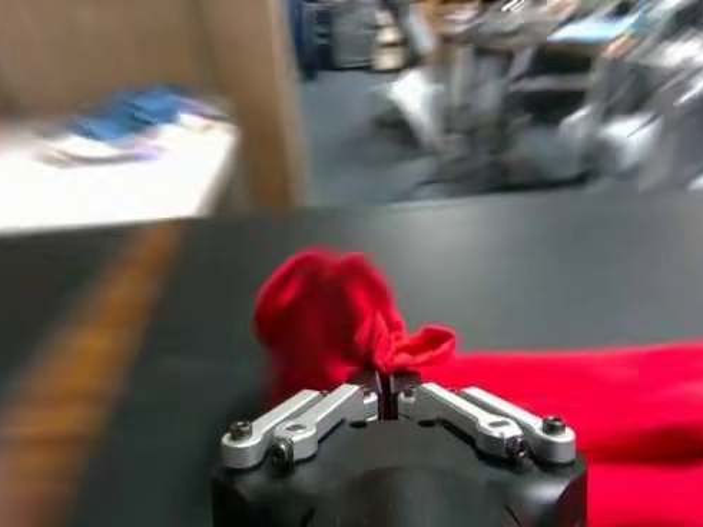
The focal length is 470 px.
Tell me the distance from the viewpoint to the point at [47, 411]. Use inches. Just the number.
13.4
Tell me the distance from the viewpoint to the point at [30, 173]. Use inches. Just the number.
33.9
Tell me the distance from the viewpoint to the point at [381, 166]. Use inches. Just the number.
116.8
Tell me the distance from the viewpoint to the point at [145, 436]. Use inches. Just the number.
12.3
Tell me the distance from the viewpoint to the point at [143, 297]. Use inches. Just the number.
18.1
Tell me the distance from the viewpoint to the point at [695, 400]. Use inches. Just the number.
10.7
